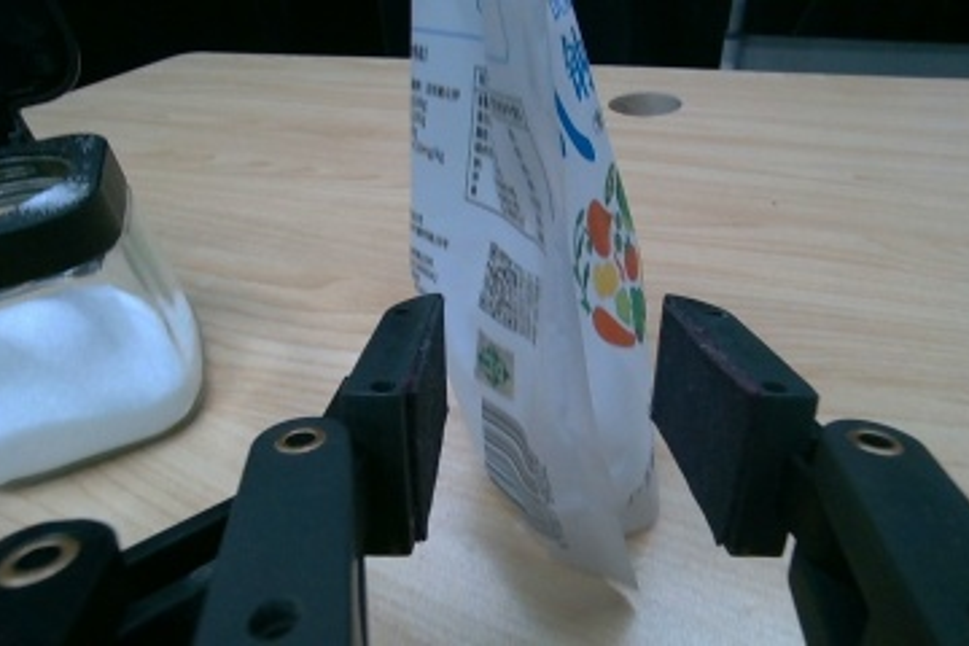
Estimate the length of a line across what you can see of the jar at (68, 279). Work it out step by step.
True size ≈ 10.3 cm
Edges: (68, 135), (68, 464)
Apparent size = 464 - 135 = 329 px
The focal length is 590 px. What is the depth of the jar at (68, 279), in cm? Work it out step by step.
Depth = focal length × true size / apparent size = 590 × 10.3 / 329 = 18.5 cm
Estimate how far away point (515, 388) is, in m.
0.108
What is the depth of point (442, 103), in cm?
10.8
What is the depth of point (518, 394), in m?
0.108
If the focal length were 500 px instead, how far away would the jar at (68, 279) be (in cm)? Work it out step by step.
Depth = focal length × true size / apparent size = 500 × 10.3 / 329 = 15.7 cm
